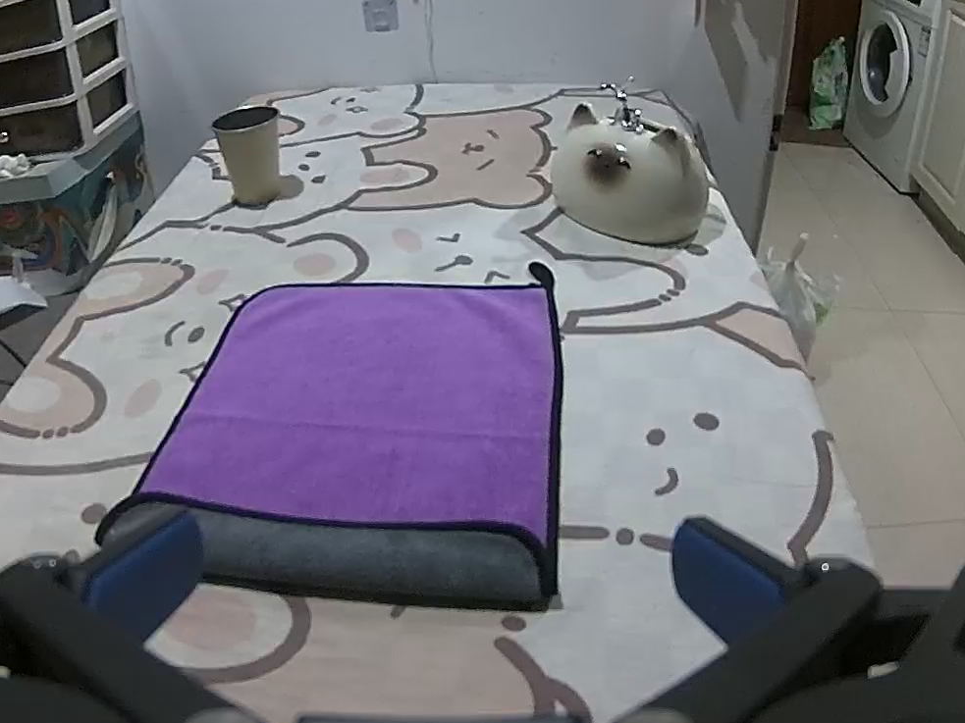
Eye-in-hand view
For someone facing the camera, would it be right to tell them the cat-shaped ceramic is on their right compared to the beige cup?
No
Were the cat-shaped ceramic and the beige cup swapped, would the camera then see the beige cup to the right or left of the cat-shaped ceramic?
Right
